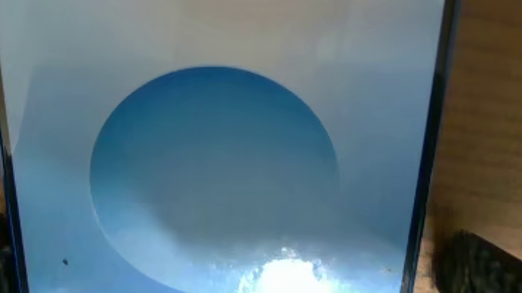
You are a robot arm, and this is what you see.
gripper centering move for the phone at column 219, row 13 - 0.1 cm to the left; 5.1 cm up.
